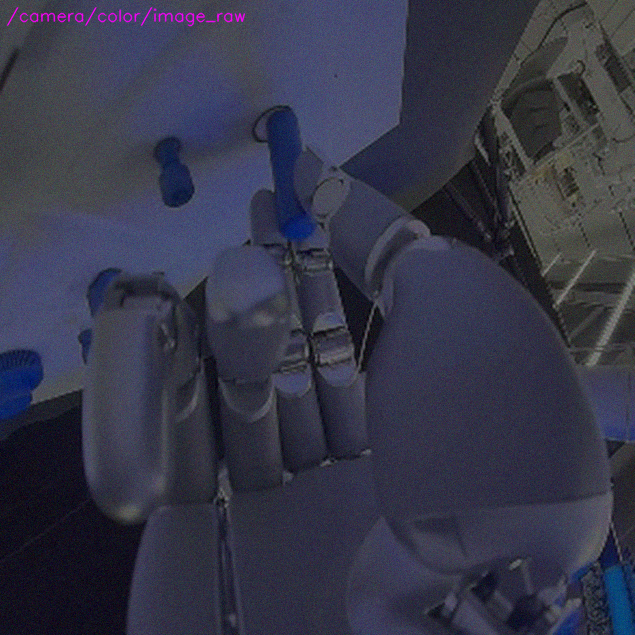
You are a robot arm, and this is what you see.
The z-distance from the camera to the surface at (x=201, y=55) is 8.2 centimeters.
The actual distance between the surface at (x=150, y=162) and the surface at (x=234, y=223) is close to 9.6 centimeters.
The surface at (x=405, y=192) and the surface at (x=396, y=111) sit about 25.4 centimeters from each other.
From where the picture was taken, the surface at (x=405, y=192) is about 43.7 centimeters away.
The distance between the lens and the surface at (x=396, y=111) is 19.7 centimeters.
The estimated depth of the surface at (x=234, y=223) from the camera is 20.4 centimeters.
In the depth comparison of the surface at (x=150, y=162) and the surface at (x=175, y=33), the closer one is the surface at (x=175, y=33).
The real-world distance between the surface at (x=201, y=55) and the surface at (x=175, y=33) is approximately 1.3 centimeters.
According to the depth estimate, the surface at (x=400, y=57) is 14.2 centimeters from the camera.
